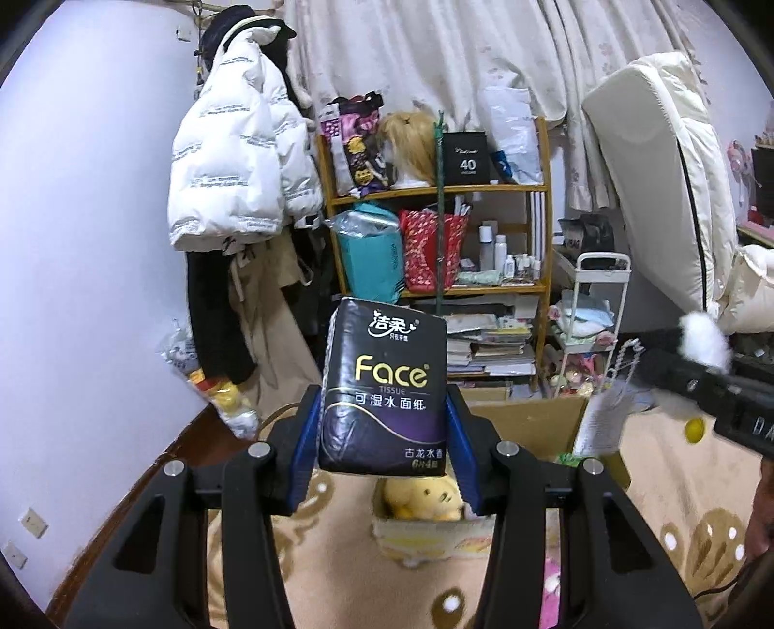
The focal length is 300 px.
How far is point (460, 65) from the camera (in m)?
0.727
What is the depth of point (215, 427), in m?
1.064
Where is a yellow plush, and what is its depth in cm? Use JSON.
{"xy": [424, 499], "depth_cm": 25.1}
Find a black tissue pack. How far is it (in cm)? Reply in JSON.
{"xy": [385, 387], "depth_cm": 10.0}
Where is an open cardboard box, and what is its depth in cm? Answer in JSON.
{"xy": [416, 532], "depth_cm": 20.4}
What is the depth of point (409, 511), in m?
0.241
